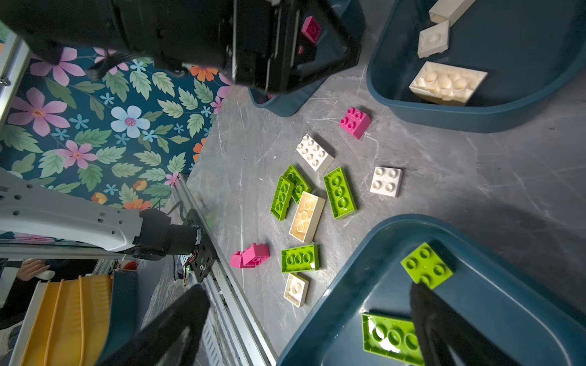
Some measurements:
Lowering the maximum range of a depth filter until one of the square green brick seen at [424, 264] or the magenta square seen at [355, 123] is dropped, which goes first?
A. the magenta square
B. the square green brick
A

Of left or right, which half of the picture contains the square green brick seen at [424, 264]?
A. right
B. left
A

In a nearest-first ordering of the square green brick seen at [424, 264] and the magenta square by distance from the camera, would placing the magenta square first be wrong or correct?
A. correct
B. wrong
B

